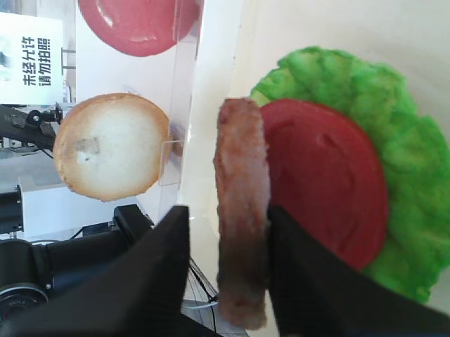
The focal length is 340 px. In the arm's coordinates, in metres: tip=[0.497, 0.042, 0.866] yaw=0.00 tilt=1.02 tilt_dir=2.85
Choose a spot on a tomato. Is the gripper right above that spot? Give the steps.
Tomato: at (323, 190)
Spot straight below the gripper: (314, 209)
Offset right in the picture ≈ 0.004 m
Offset up in the picture ≈ 0.009 m
Picture right, in the arm's axes = (cos(yaw), sin(yaw)) = (cos(0.00), sin(0.00)) = (1.000, 0.000)
Picture up, in the arm's axes = (-sin(yaw), cos(yaw)) = (0.000, 1.000)
Move = offset right × picture right + offset up × picture up = 0.004 × (1.000, 0.000) + 0.009 × (0.000, 1.000) = (0.004, 0.009) m
Target = tip + move = (0.497, 0.042) + (0.004, 0.009) = (0.501, 0.051) m
Distance to move = √(0.004² + 0.009²) = 0.010 m
Lined up (within 0.02 m)? 0.010 < 0.02, so yes
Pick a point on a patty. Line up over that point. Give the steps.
Patty: at (242, 211)
Spot straight below the gripper: (314, 209)
Offset right in the picture ≈ 0.010 m (as if seen from straight overhead; perspective puts the point's pixel left of the landing spot)
Offset up in the picture ≈ 0.008 m
Picture right, in the arm's axes = (cos(yaw), sin(yaw)) = (cos(0.00), sin(0.00)) = (1.000, 0.000)
Picture up, in the arm's axes = (-sin(yaw), cos(yaw)) = (0.000, 1.000)
Move = offset right × picture right + offset up × picture up = 0.010 × (1.000, 0.000) + 0.008 × (0.000, 1.000) = (0.010, 0.008) m
Target = tip + move = (0.497, 0.042) + (0.010, 0.008) = (0.507, 0.050) m
Distance to move = √(0.010² + 0.008²) = 0.013 m
Lined up already (within 0.02 m)? 0.013 < 0.02, so yes
